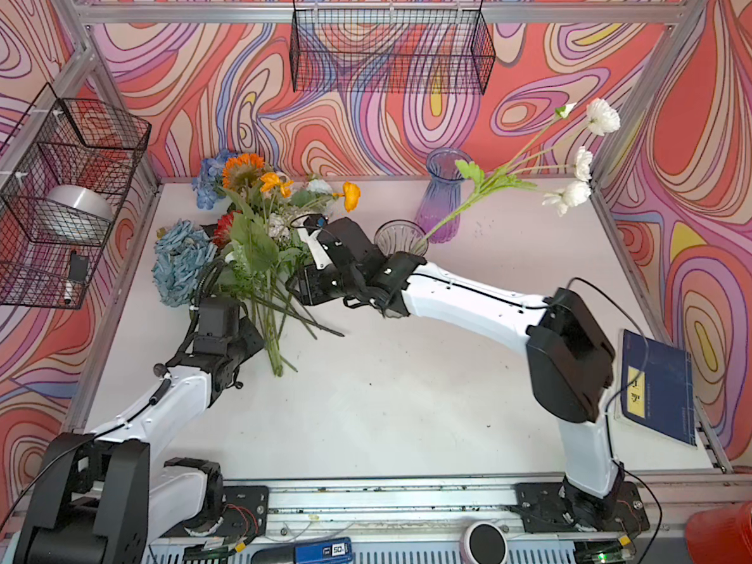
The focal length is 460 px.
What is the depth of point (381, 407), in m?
0.86
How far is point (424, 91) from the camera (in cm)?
110.8
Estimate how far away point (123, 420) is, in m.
0.49
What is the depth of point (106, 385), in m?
0.89
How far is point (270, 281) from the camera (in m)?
0.97
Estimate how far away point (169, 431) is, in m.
0.53
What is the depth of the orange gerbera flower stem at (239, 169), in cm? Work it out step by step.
Real span ≈ 10.2 cm
Opposite edges: (223, 185), (255, 153)
Span in pixels = √((255 − 223)² + (185 − 153)²) = 45 px
Depth = focal length × real span / span in pixels = 460 × 10.2 / 45 = 104.3 cm
